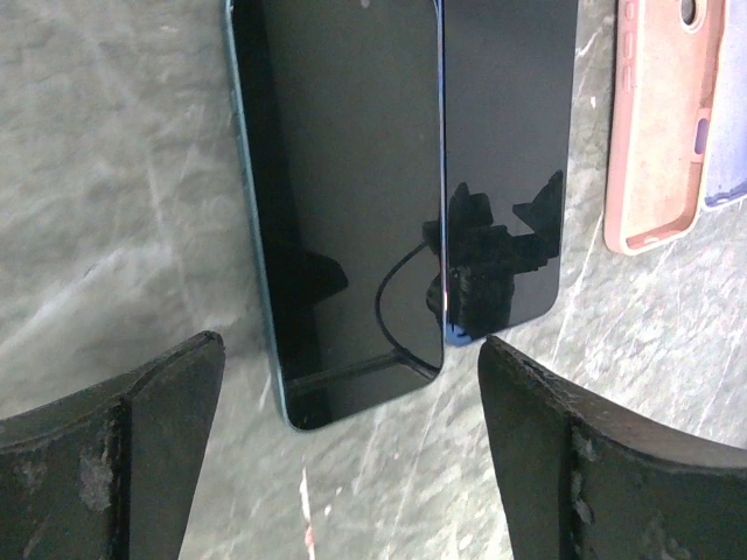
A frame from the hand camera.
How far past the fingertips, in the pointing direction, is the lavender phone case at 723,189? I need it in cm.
16.6 centimetres
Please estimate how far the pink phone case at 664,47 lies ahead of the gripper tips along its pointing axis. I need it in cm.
16.6 centimetres
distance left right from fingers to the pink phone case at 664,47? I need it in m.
Right: 0.149 metres
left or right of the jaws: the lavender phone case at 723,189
Right
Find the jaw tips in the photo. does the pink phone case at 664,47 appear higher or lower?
Higher
